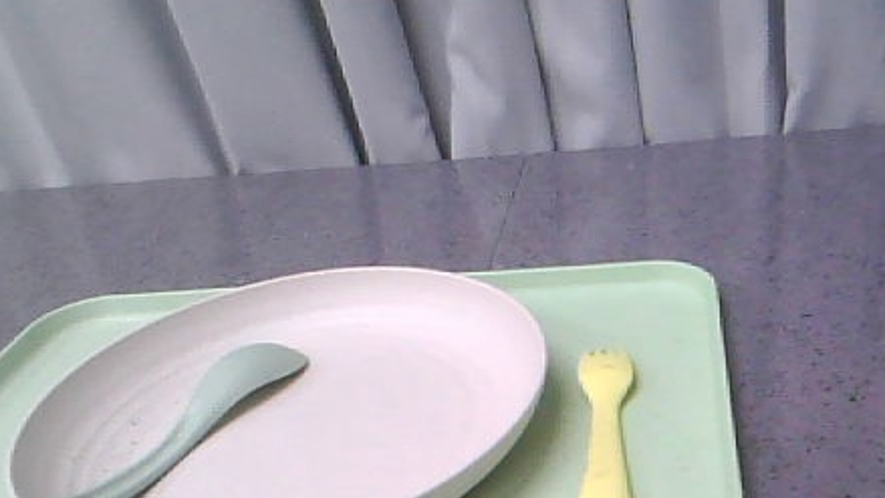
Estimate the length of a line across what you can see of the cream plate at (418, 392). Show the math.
Real size ≈ 21.7 cm
Edge pixels: (15, 497), (544, 353)
Size in pixels = √((544 − 15)² + (497 − 353)²) = 548 px
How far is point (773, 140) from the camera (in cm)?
73.2
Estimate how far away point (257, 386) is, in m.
0.47
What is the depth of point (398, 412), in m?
0.46
